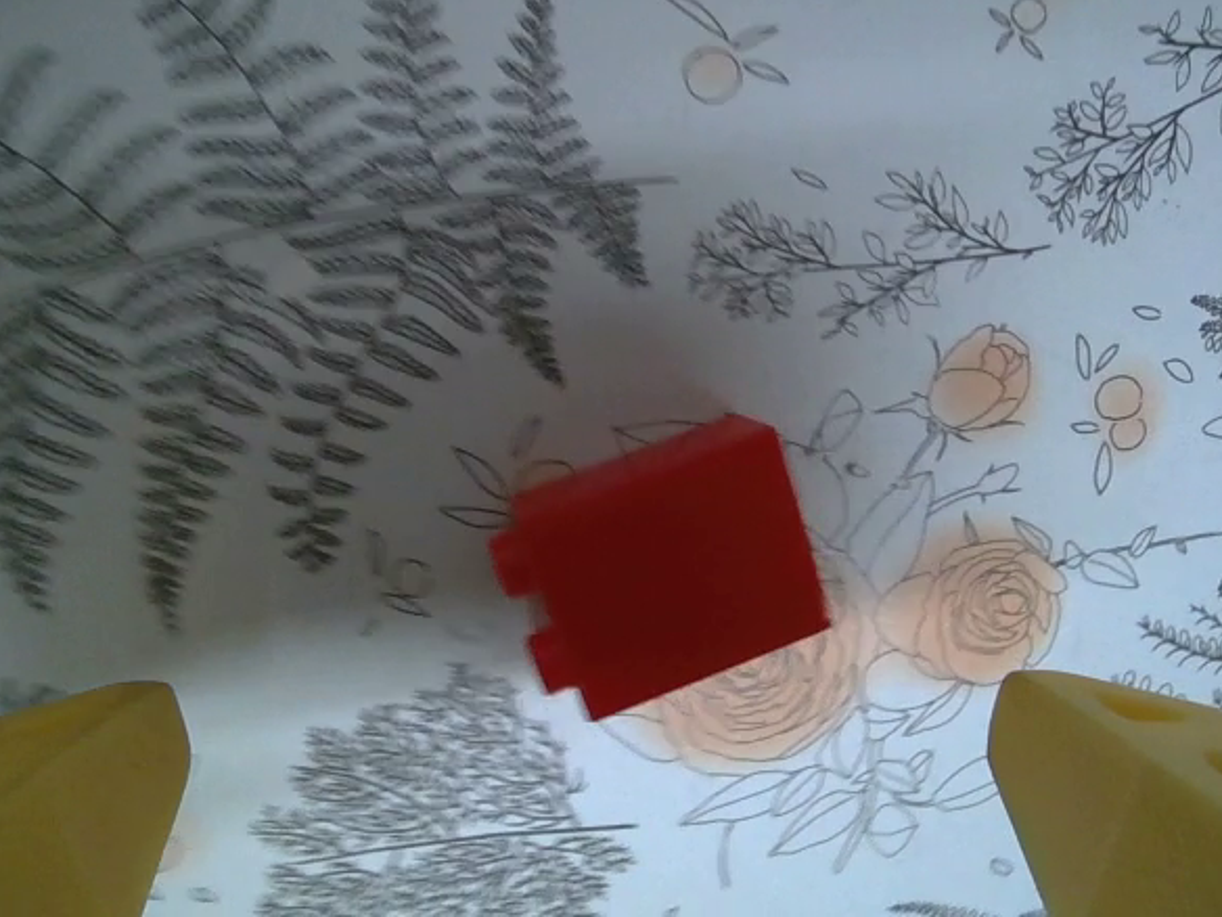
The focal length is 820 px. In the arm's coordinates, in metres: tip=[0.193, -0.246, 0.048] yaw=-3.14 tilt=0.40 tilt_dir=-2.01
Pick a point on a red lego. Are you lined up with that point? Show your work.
Red lego: at (664, 560)
Going straight down, the gripper lands at: (562, 653)
Offset right in the picture ~ 0.014 m
Offset up in the picture ~ 0.013 m
Picture right, in the arm's axes = (cos(yaw), sin(yaw)) = (cos(-3.14), sin(-3.14)) = (-1.000, -0.002)
Picture up, in the arm's axes = (-sin(yaw), cos(yaw)) = (0.002, -1.000)
Move = offset right * picture right + offset up * picture up = 0.014 * (-1.000, -0.002) + 0.013 * (0.002, -1.000) = (-0.014, -0.013) m
Goal = tip + move = (0.193, -0.246) + (-0.014, -0.013) = (0.179, -0.259) m
Length of the move = sqrt((-0.014)**2 + (-0.013)**2) = 0.019 m
Lined up (within 0.02 m)? 0.019 < 0.02, so yes
